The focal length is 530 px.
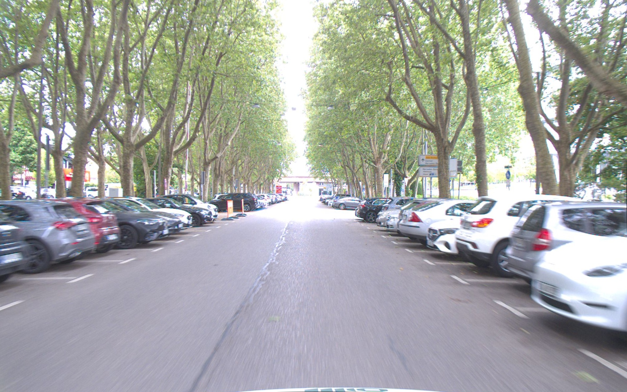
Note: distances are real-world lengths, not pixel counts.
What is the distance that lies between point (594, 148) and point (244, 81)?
83.9ft

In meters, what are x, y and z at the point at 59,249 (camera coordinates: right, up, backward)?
(-5.13, -1.06, -10.43)

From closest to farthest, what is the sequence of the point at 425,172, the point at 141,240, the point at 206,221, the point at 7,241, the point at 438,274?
the point at 7,241 < the point at 438,274 < the point at 141,240 < the point at 206,221 < the point at 425,172

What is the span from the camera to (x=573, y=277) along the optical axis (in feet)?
19.4

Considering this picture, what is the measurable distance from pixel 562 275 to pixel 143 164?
2272 inches

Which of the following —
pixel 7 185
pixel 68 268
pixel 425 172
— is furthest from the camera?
pixel 425 172

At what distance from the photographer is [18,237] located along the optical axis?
883 cm

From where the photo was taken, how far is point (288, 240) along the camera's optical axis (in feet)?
57.8

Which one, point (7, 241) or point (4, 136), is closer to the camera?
point (7, 241)

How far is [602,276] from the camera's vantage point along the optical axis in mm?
5581

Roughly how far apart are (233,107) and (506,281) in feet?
141

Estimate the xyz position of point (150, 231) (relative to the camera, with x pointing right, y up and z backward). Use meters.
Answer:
(-4.82, -1.06, -15.05)

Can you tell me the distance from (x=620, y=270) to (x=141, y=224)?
41.3 ft

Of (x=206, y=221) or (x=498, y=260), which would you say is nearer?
(x=498, y=260)

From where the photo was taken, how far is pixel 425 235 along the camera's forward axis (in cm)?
1552

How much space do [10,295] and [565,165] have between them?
30.0 meters

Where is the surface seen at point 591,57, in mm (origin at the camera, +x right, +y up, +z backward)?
(6811, 3213, -13167)

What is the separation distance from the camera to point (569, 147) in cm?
3091

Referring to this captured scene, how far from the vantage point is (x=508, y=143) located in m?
53.0

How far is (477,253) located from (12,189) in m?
28.7

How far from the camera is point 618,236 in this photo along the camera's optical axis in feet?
21.2

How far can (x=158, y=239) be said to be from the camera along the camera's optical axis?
15.1 m

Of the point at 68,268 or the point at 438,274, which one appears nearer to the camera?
the point at 438,274
